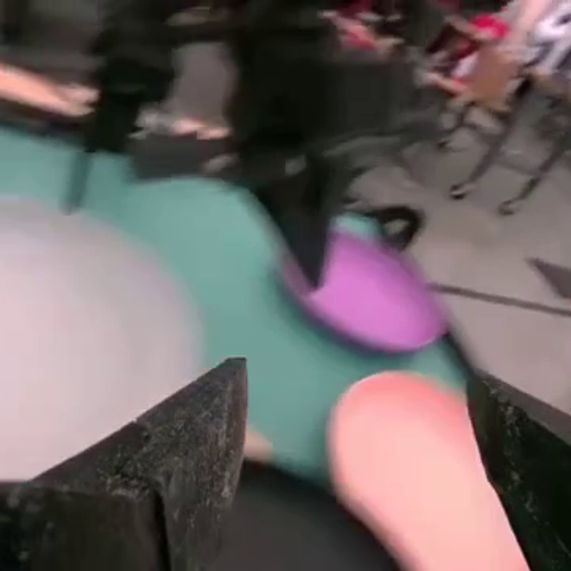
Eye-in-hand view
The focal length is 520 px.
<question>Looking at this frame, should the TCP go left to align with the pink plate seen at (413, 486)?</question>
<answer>nope</answer>
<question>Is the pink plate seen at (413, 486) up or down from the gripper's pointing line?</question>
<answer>down</answer>
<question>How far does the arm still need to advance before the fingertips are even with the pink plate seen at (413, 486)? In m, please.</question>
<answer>approx. 0.229 m</answer>
